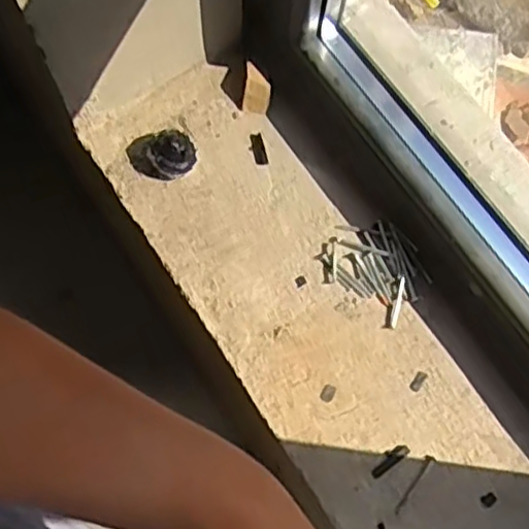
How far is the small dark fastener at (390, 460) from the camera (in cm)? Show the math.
Edge pixels: (371, 474), (406, 446)
Actual size ≈ 4.1 cm
Apparent size = √((406 − 371)² + (474 − 446)²) = 45 px
Focal length ≈ 720 px
Depth = focal length × actual size / apparent size = 720 × 4.1 / 45 = 65.6 cm
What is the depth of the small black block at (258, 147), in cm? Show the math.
Edge pixels: (253, 133), (263, 165)
Actual size ≈ 3.5 cm
Apparent size = √((263 − 253)² + (165 − 133)²) = 34 px
Depth = focal length × actual size / apparent size = 720 × 3.5 / 34 = 74.1 cm
